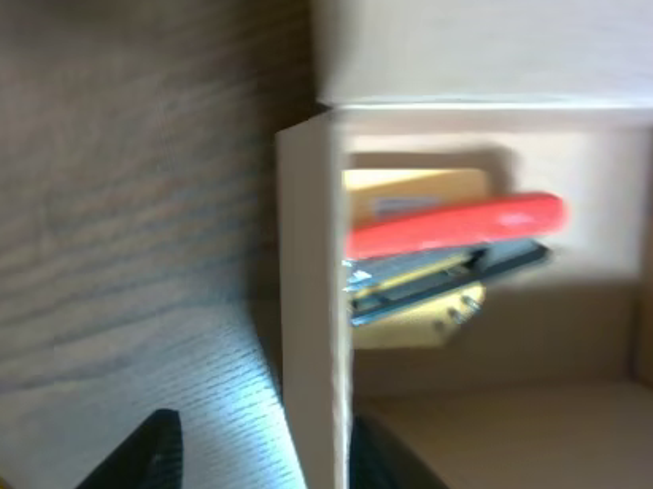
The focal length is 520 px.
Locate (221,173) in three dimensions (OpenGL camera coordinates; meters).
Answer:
(-0.047, 0.031, -0.223)

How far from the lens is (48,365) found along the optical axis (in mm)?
218

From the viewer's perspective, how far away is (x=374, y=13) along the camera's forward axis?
13.9cm

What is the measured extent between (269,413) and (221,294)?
65 millimetres

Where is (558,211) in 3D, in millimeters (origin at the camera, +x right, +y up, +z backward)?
(94, 13, -226)

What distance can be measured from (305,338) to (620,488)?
0.417ft

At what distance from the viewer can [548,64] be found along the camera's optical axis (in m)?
0.149

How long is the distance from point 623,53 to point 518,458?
0.502ft

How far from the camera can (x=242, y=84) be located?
0.219 meters

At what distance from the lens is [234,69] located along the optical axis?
0.713ft

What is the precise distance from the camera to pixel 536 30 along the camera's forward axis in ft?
0.484

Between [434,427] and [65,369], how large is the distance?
0.556 feet

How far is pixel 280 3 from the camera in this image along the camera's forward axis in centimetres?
21.8

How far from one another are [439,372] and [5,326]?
0.675ft

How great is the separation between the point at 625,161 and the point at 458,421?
5.93 inches

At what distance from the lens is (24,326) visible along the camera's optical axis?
0.696 ft

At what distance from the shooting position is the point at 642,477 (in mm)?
206

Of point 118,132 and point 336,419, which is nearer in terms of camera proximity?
point 336,419

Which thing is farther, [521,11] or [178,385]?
[178,385]

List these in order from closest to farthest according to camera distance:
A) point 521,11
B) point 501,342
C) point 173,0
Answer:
point 521,11 → point 173,0 → point 501,342

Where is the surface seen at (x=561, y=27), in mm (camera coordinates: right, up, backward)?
(63, 59, -149)

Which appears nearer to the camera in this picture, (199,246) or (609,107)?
(609,107)

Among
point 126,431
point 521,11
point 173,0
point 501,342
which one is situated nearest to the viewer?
point 521,11
